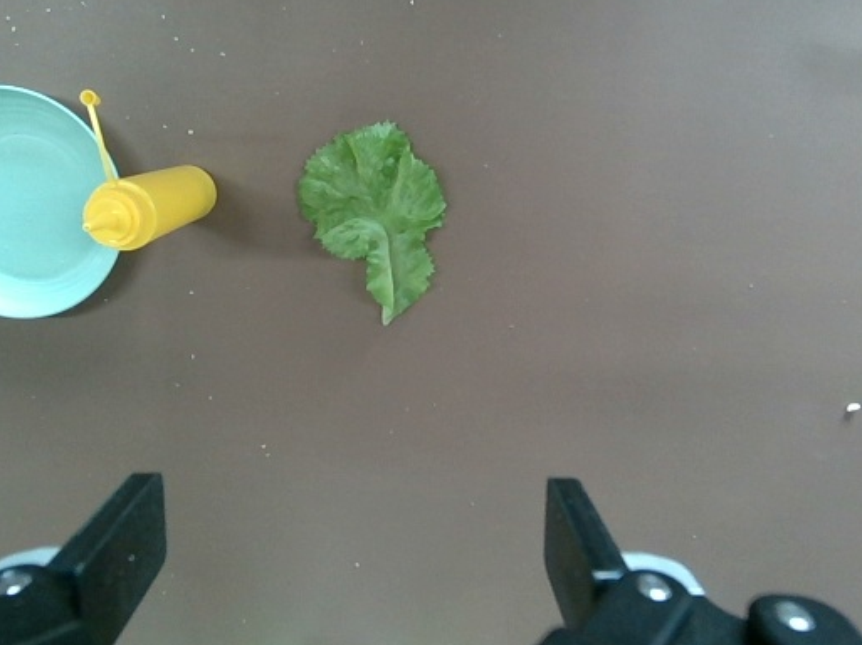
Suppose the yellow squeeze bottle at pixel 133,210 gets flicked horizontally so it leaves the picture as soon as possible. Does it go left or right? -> left
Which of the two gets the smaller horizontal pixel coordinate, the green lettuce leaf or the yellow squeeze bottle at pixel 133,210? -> the yellow squeeze bottle
